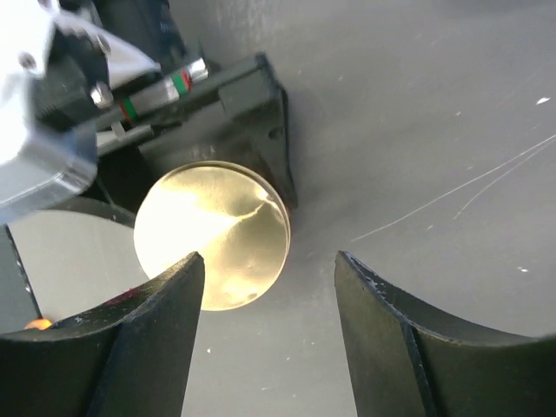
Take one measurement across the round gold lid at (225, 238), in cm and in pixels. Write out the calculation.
Actual size ~ 8.2 cm
Endpoints: (149, 193), (280, 271)
Size in the image = sqrt((280 - 149)**2 + (271 - 193)**2) = 152 px
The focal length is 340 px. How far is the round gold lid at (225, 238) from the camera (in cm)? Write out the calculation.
Distance = focal length * actual size / size in the image = 340 * 8.2 / 152 = 18.3 cm
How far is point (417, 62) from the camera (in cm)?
22.1
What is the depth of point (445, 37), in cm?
21.7
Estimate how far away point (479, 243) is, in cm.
23.6
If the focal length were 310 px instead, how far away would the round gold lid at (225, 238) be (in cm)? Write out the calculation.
Distance = focal length * actual size / size in the image = 310 * 8.2 / 152 = 16.7 cm
